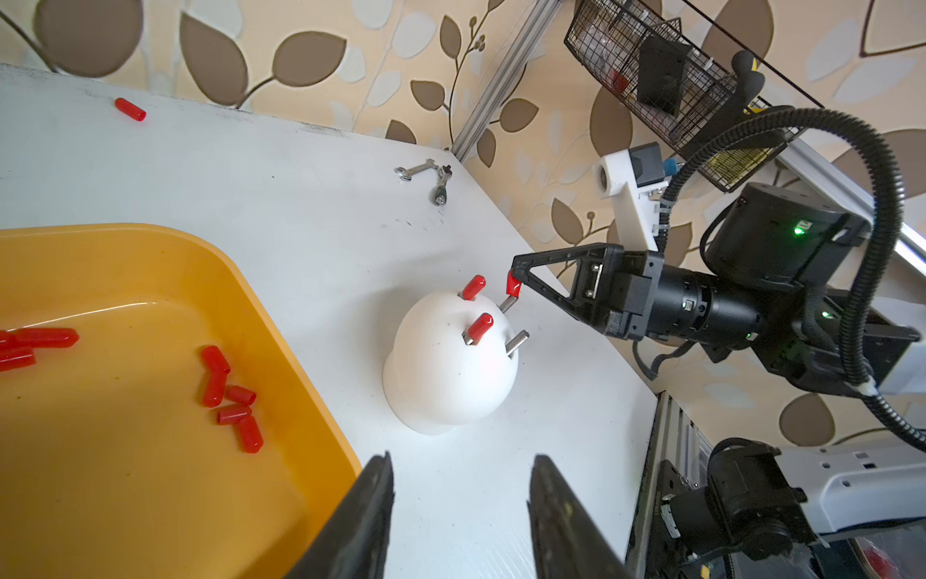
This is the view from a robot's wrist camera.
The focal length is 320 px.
<question>How far is it, along the gripper's heading, from the fingertips to the yellow-orange tray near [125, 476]?</question>
<answer>Estimated 5.6 centimetres.</answer>
<question>how far do the fingers have to go forward to get to the sleeves</question>
<answer>Around 10.9 centimetres to go.</answer>
<question>Operator question: how far should I jog the arm left/right and up/down to center on the yellow-orange tray?</question>
<answer>It needs 19.2 centimetres to the left and 8.5 centimetres down.</answer>
<question>How far forward until the jaws are level with the white dome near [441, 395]?</question>
<answer>12.8 centimetres or so.</answer>
<question>Relative to the gripper, how far over to the left or right is the sleeves?</question>
<answer>About 17.4 centimetres to the left, I think.</answer>
<question>gripper axis vs the bare screws: inside 5.1 centimetres?</question>
<answer>No.</answer>
<question>Along the approach direction, how far must the gripper still advance to reach the bare screws?</question>
<answer>Roughly 16.2 centimetres ahead of the tips.</answer>
